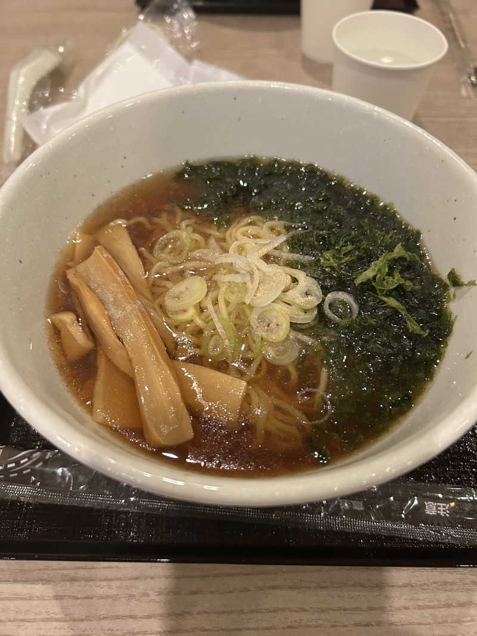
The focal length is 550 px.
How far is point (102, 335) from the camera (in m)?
0.228
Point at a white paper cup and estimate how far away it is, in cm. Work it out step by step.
Position in the image: (386, 58)
Opposite edges: (334, 53), (438, 60)
Size in the image = √((438 - 334)² + (60 - 53)²) = 104 px
Physical size ≈ 6.3 cm
Depth = focal length × physical size / size in the image = 550 × 6.3 / 104 = 33.3 cm
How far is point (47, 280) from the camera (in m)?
0.238
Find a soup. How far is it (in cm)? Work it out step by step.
Position in the image: (248, 317)
Opposite edges: (47, 307), (448, 320)
Size in the image = √((448 - 47)² + (320 - 307)²) = 401 px
Physical size ≈ 17.4 cm
Depth = focal length × physical size / size in the image = 550 × 17.4 / 401 = 23.9 cm
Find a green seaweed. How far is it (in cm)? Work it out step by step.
Position in the image: (352, 267)
Opposite edges: (255, 158), (415, 397)
Size in the image = √((415 - 255)² + (397 - 158)²) = 288 px
Physical size ≈ 12.8 cm
Depth = focal length × physical size / size in the image = 550 × 12.8 / 288 = 24.4 cm
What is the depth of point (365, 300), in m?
0.243
